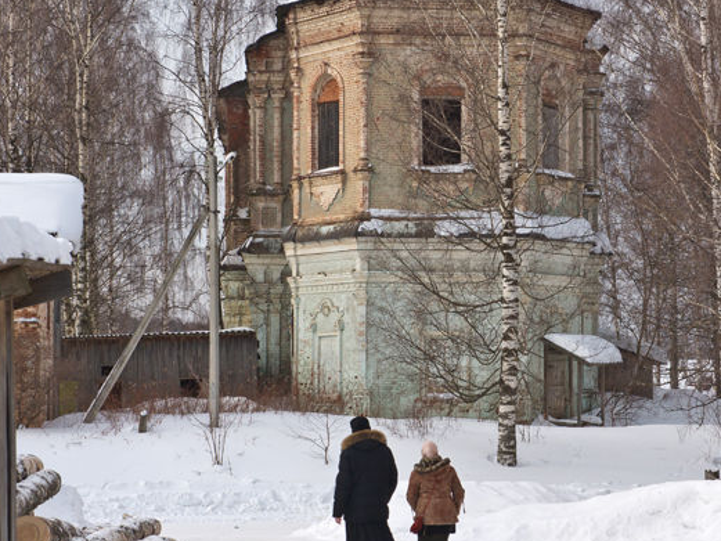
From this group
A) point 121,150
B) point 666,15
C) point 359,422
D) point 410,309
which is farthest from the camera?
point 121,150

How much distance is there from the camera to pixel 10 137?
24187 mm

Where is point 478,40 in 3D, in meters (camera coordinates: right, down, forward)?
(2.14, -4.18, 22.30)

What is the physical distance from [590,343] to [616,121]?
16.1 metres

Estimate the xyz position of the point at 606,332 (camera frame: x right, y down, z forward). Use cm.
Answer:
(841, 213, 4156)

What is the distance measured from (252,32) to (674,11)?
13.5 metres

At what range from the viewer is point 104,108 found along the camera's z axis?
32558mm

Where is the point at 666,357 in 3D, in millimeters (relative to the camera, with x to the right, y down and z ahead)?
(11341, 3234, 45003)

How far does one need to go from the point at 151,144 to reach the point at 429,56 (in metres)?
14.2

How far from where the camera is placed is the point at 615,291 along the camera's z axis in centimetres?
4174

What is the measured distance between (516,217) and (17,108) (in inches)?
421

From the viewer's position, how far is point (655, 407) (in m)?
34.8

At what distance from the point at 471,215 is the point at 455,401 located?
3.93 m

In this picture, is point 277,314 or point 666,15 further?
point 277,314

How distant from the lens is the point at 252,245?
30.9 metres

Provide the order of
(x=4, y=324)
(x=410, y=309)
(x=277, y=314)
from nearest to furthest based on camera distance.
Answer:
(x=4, y=324) < (x=410, y=309) < (x=277, y=314)

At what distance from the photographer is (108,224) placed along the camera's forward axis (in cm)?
3461

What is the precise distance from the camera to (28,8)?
25212 millimetres

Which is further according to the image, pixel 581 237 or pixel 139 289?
pixel 139 289

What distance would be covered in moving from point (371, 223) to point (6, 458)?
63.1 ft

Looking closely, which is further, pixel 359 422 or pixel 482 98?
pixel 482 98

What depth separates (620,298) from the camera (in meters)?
44.5

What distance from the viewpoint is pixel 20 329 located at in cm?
2458
